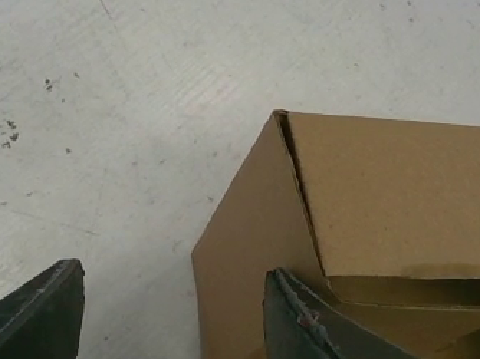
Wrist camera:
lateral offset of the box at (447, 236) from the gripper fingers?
That's 0.068 metres to the right.
